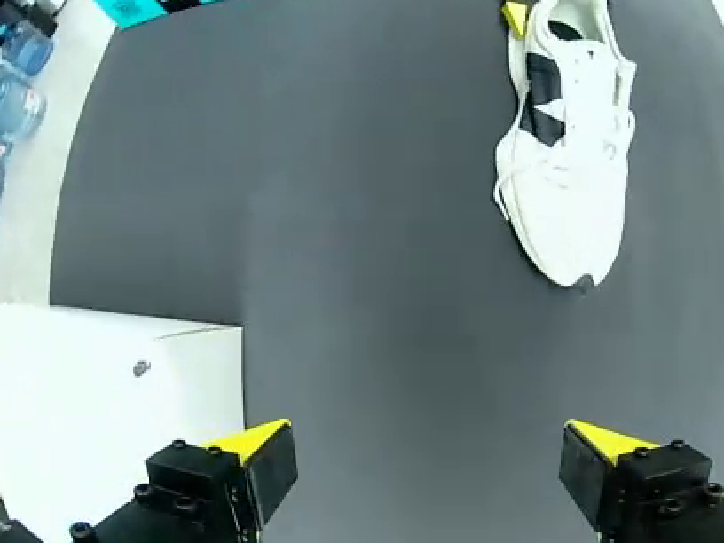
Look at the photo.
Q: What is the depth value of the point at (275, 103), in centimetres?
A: About 35 cm from the camera.
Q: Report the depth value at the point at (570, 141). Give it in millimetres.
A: Roughly 243 mm.
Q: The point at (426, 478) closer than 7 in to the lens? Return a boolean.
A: False
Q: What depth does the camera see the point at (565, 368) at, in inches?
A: Its depth is about 12 in.
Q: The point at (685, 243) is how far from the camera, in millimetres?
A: Roughly 292 mm.
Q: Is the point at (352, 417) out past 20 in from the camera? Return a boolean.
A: False
